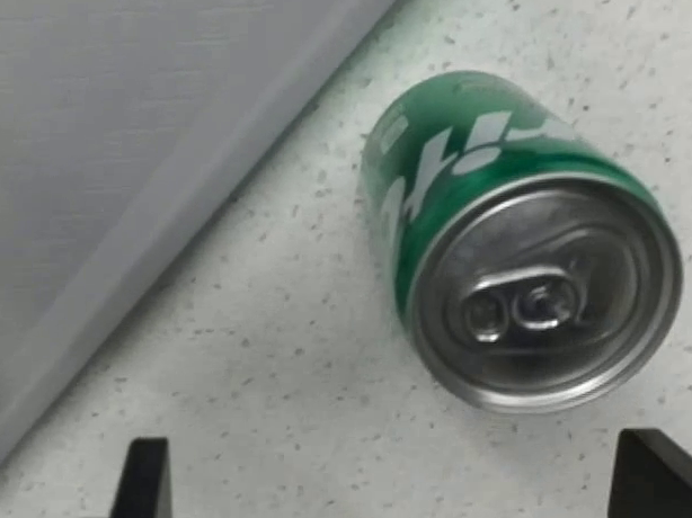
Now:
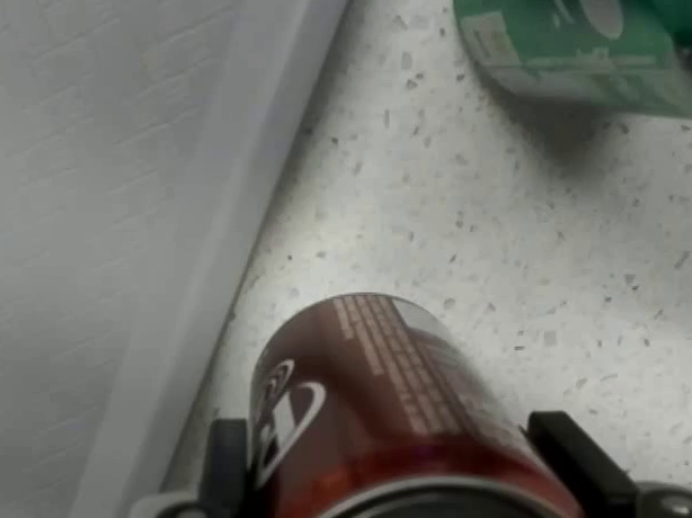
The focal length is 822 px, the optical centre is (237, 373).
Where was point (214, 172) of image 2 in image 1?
[154, 208]
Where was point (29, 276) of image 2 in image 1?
out of view
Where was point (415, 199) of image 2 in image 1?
[298, 273]
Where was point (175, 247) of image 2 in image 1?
[110, 246]
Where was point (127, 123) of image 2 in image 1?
[103, 148]
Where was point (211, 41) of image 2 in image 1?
[183, 113]
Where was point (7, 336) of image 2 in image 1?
out of view
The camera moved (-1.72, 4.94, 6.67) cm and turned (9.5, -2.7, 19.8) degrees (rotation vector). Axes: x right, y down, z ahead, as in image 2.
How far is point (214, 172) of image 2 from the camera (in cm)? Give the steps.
In image 1: (154, 208)
Lens distortion: small
Without the rotation = (154, 208) rotated by (-9.5, 2.7, -19.8) degrees = (167, 375)
Parallax in y = 375 - 172 = 203 px
Pixels from centre = 375 - 373 = 2 px
Depth = (focal length · move down - pixels from centre · move ahead) / parallax = (822 · 4.94 - 2 · 6.67) / 203 = (4060.68 - 13.34) / 203 = 4047.34 / 203 = 19.9 cm
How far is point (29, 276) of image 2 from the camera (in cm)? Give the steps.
In image 1: out of view, so can't triangulate
Depth ≈ 21.1 cm
